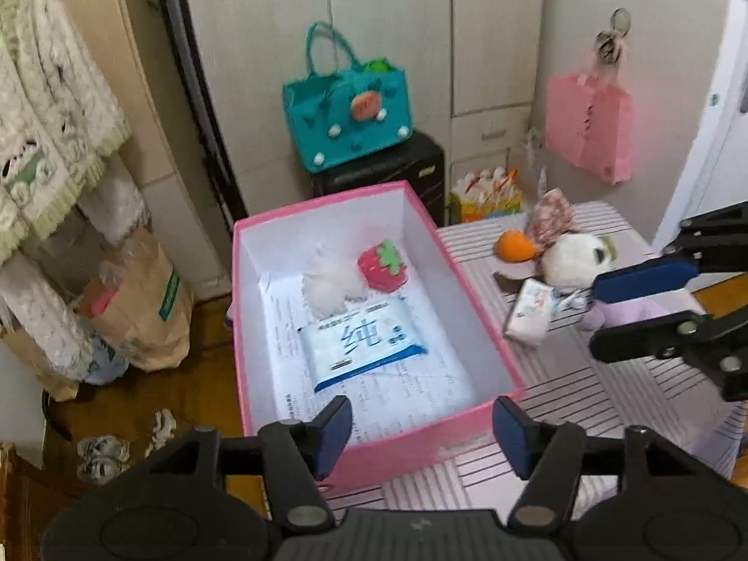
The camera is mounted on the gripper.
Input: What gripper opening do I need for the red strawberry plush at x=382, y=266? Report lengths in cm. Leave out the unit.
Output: 5.0
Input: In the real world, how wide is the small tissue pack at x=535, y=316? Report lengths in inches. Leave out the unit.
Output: 1.9
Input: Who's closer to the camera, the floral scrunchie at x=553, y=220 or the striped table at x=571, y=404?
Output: striped table
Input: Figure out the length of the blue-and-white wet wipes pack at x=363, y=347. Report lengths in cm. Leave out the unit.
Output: 12.2
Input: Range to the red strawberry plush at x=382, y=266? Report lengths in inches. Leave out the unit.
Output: 17.6
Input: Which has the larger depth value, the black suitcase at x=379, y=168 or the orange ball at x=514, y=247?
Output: black suitcase
